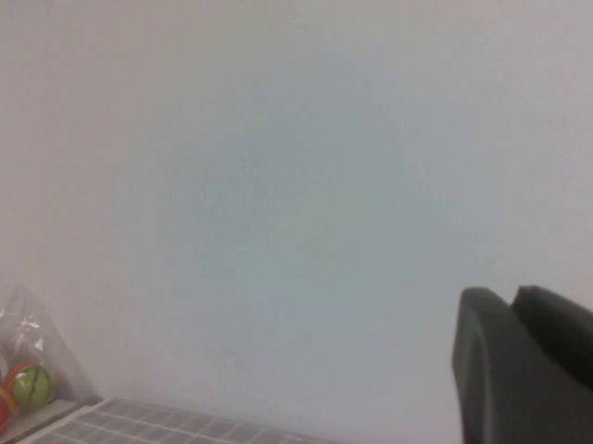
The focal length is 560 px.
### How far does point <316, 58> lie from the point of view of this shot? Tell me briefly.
21.5 inches.

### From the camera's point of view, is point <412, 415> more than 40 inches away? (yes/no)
No.

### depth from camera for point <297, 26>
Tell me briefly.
About 21.6 inches from the camera.

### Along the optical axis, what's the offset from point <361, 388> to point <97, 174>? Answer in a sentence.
My estimate is 6.1 inches.

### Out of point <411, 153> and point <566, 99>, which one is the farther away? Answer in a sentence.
That's point <411, 153>.

